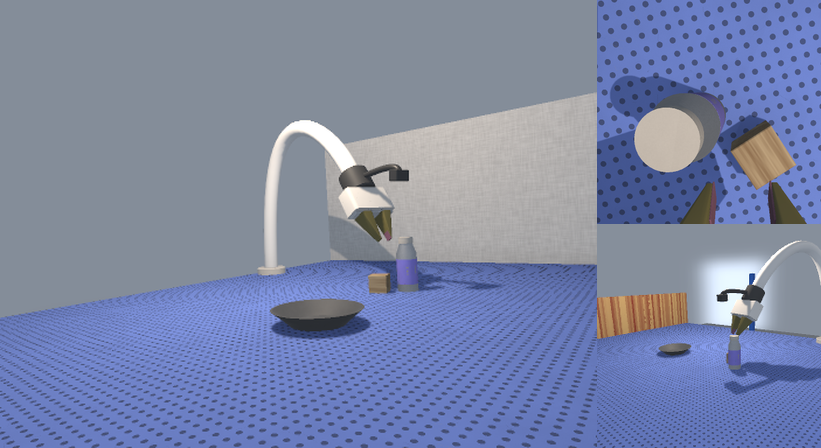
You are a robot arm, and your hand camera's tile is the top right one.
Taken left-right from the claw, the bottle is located 28 mm to the left.
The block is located 73 mm from the end effector's fingertips.
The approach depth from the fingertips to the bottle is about 12 mm.
